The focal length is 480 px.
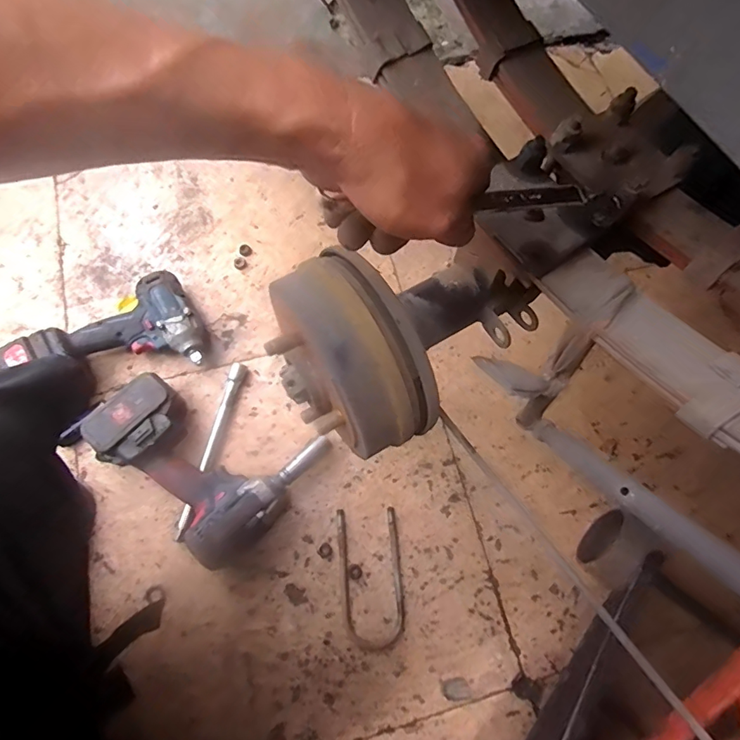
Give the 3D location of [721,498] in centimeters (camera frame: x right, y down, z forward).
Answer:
(47.9, 17.5, 65.9)

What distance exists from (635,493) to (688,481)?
1.119 feet

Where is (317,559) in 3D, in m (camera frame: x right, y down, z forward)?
(-0.068, 0.242, 0.618)

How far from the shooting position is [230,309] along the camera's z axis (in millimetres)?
726

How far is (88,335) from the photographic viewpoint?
653 mm

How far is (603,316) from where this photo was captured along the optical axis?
0.312 meters

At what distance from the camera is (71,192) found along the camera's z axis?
0.773m

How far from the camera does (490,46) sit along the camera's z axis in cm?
38.9

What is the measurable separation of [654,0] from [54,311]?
77.6cm

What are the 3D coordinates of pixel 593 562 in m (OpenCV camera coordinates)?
(0.264, 0.228, 0.573)

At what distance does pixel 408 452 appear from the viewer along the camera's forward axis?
667 mm

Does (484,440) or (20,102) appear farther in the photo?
(484,440)

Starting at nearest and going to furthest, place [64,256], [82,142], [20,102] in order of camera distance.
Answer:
[20,102], [82,142], [64,256]

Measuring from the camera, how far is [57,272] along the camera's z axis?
731 millimetres

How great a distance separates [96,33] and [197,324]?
0.525m

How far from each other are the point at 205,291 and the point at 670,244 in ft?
1.982

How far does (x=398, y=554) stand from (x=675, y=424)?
433 mm

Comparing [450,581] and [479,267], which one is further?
[450,581]

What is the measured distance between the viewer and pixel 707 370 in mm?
284

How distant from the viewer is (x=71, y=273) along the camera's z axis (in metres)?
0.733

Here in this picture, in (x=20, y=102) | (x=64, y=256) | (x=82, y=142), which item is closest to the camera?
(x=20, y=102)

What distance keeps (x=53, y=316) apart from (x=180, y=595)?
1.438ft

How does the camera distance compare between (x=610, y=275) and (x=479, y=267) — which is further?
(x=479, y=267)
